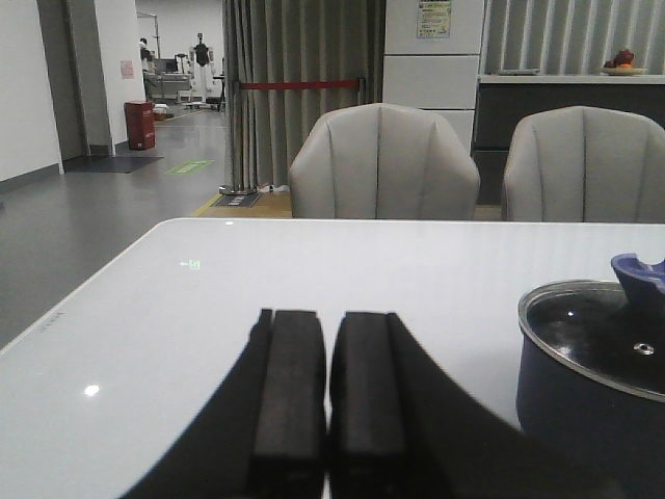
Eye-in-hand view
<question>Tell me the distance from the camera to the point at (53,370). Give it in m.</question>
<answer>Approximately 0.465m.</answer>
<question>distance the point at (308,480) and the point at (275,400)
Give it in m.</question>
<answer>Looks like 0.014m.</answer>
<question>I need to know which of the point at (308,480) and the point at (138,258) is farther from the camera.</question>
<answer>The point at (138,258).</answer>
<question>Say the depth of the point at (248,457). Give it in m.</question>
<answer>Around 0.066m.</answer>
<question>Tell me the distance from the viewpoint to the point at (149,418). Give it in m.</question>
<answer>Looks like 0.405m.</answer>
